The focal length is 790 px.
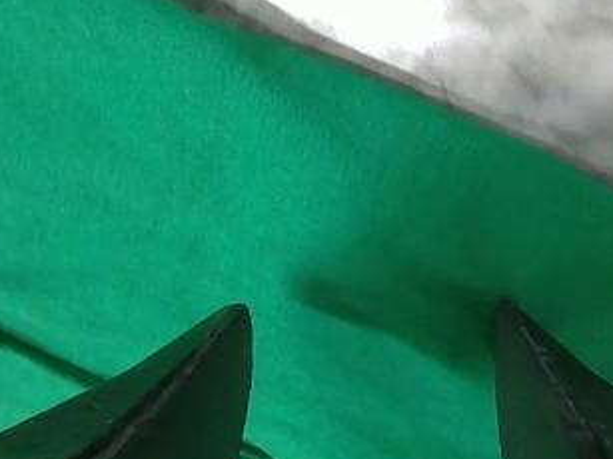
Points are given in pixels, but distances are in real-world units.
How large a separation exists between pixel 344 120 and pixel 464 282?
0.122ft

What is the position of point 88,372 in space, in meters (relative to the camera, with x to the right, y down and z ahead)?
(-0.056, 0.037, 0.212)

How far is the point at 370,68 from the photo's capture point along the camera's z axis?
0.134 meters

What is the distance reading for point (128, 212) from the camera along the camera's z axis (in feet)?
0.572

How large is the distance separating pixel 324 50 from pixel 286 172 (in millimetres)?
25

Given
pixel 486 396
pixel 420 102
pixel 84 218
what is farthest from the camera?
pixel 84 218

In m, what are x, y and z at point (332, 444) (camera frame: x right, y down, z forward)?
(0.006, 0.050, 0.183)

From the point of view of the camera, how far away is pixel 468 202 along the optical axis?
0.446 ft

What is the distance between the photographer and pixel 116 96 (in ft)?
0.523

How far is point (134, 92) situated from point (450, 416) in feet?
0.302

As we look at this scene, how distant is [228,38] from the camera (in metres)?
0.141

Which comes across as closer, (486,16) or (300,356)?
(486,16)

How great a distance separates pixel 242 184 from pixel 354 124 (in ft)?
0.097

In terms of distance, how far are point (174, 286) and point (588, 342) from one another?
3.60 inches

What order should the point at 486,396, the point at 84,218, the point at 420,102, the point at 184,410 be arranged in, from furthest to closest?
the point at 84,218
the point at 486,396
the point at 420,102
the point at 184,410

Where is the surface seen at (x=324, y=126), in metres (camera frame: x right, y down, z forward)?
(0.003, -0.018, 0.141)

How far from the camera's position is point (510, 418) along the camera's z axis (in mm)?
128

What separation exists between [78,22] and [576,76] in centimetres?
9.3

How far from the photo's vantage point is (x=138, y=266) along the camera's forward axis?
0.598 feet

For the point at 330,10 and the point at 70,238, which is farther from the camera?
the point at 70,238

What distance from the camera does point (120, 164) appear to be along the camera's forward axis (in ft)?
0.552

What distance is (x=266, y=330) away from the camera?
6.87 inches

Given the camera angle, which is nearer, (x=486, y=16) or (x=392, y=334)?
(x=486, y=16)
